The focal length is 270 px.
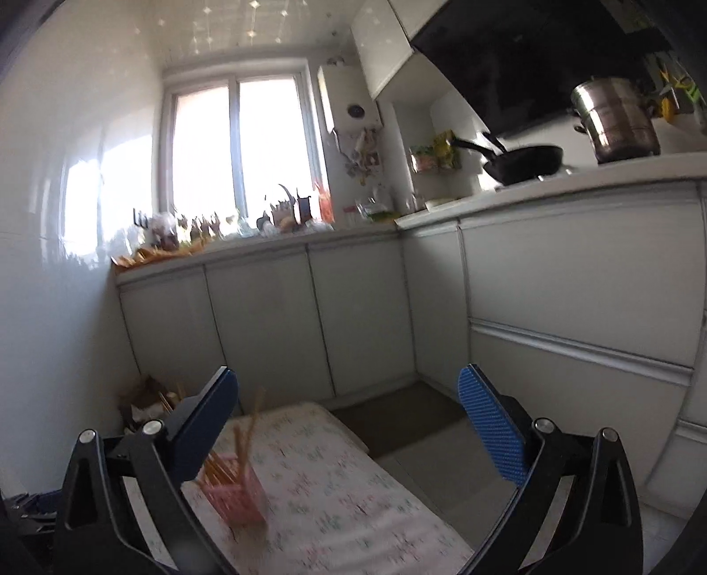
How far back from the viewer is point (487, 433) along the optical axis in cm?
8.1

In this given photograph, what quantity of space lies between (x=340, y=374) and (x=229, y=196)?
1.252 meters

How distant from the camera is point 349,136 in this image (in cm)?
154.8

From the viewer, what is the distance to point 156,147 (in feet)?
4.184

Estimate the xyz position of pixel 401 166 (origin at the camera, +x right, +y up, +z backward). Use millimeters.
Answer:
(315, 745, -1457)

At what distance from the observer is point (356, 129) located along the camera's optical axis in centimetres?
151.2

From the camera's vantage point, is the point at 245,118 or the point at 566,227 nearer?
the point at 566,227

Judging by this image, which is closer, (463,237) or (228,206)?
(463,237)

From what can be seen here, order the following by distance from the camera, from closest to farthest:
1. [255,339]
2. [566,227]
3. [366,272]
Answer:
[566,227]
[255,339]
[366,272]

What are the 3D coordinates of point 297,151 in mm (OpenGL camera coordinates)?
(-342, 946, -1626)

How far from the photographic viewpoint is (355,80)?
4.571 ft

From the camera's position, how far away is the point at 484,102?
89.1cm

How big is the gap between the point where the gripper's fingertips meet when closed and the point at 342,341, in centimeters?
99.1

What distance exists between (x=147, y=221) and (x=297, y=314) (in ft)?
3.378

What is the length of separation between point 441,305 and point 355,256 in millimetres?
389

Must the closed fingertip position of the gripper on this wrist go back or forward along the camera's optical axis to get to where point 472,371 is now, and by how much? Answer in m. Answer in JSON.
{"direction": "back", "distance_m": 0.028}

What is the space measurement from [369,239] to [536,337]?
0.745 metres

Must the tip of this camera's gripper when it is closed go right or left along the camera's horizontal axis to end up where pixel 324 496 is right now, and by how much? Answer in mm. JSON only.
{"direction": "left", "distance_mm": 40}

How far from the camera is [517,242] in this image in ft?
1.916

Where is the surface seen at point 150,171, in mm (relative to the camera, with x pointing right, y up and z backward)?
(-1201, 738, -1212)

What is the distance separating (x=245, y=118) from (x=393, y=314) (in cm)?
161.6

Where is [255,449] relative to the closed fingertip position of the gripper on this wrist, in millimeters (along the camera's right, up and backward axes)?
(-198, -293, -355)

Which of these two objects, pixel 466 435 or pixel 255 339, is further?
pixel 255 339

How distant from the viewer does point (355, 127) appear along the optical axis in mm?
1479

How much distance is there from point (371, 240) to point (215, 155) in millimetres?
1235

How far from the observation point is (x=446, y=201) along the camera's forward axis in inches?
44.99

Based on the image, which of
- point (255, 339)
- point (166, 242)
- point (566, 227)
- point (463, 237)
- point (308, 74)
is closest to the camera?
point (566, 227)
